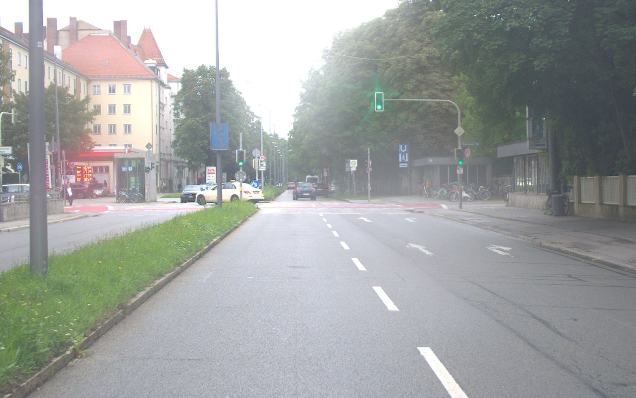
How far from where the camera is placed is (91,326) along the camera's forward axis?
33.7 ft

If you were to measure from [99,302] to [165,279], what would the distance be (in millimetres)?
4782

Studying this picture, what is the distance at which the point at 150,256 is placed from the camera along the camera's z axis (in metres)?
16.3

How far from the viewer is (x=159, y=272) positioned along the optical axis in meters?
15.3

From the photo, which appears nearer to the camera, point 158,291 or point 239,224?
point 158,291

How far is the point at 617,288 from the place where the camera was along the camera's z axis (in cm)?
1672

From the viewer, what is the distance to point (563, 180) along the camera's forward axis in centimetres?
4282

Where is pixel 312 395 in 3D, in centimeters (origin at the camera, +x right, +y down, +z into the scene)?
(-2, 141, 805)

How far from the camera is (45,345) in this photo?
8.37m

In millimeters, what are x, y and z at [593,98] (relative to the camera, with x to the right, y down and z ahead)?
(9478, -3262, 38791)

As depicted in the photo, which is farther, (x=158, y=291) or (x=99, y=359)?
(x=158, y=291)

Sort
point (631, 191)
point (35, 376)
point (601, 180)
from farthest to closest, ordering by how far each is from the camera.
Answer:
point (601, 180)
point (631, 191)
point (35, 376)

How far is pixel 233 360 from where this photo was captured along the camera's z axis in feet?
31.6

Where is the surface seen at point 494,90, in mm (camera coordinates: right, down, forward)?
(5393, -3122, 34224)

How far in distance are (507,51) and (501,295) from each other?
52.5 feet

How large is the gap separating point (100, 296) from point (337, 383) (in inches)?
139

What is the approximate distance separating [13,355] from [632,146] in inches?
1208

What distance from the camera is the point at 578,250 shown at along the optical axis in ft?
84.4

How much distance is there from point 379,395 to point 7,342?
2.78 m

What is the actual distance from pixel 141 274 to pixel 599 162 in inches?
1124

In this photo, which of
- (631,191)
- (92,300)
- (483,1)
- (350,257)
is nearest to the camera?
(92,300)

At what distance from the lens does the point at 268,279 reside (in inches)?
685

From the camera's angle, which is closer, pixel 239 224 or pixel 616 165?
pixel 239 224
